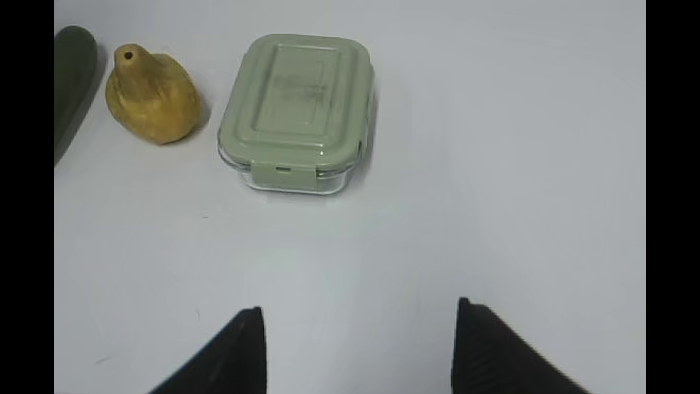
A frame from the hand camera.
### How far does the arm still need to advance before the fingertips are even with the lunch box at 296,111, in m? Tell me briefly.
Roughly 0.284 m ahead of the tips.

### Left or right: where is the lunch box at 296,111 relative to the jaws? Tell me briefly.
Left, that's it.

